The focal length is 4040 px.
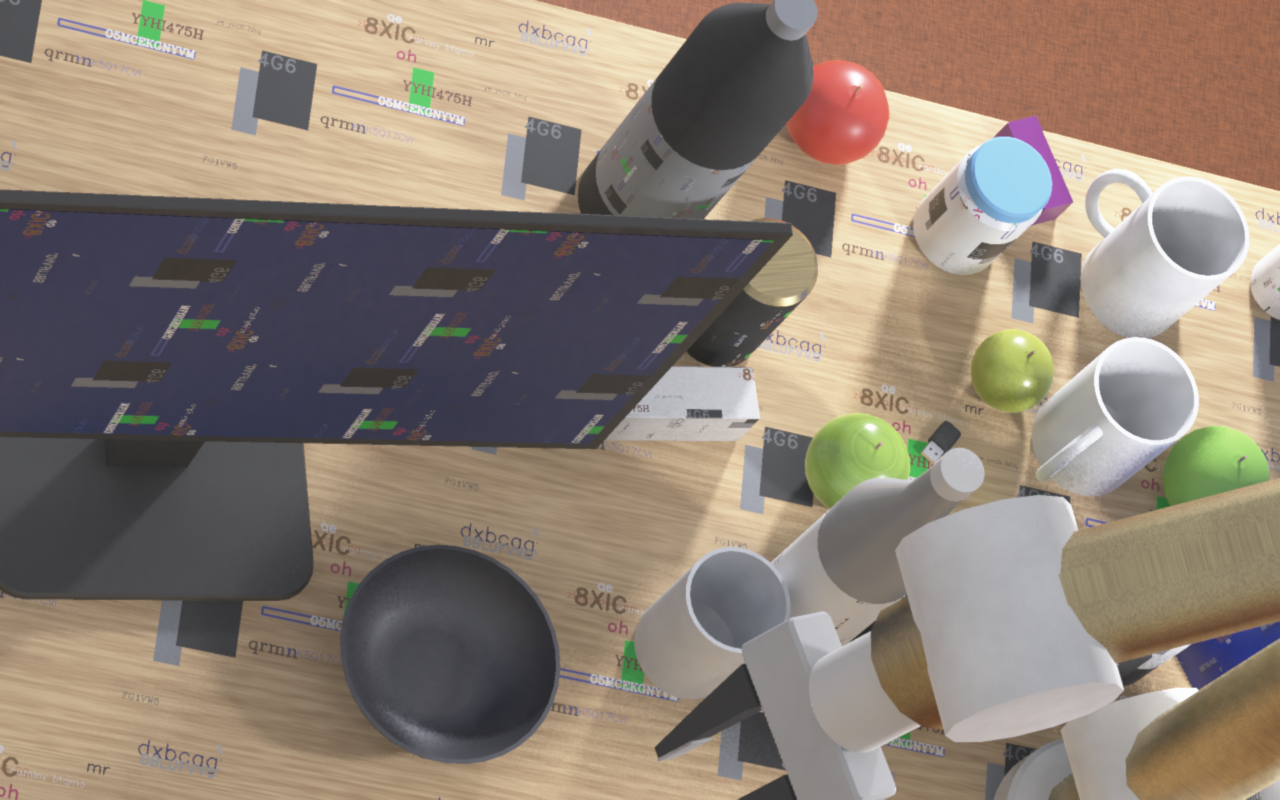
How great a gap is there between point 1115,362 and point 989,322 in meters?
0.11

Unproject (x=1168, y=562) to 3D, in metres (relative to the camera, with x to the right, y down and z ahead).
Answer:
(0.280, 0.086, 2.138)

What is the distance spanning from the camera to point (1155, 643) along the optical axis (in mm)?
2154

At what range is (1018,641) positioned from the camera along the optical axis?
212.8 cm

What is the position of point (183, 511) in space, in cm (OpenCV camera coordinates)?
(-30.2, 7.4, 267.6)

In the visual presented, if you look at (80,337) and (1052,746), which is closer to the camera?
(80,337)

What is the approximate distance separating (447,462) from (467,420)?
13.7 cm

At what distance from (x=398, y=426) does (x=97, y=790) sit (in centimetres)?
30.4

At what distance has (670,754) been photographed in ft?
7.73

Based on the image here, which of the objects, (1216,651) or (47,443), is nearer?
(47,443)

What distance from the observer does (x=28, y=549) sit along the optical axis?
8.627ft

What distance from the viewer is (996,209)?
287.1 centimetres

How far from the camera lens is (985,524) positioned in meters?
2.15

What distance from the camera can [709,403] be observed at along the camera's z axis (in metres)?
2.80

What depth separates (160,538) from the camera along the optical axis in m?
2.66

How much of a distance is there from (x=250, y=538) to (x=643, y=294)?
14.82 inches

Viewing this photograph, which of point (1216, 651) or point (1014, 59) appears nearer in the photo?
point (1216, 651)
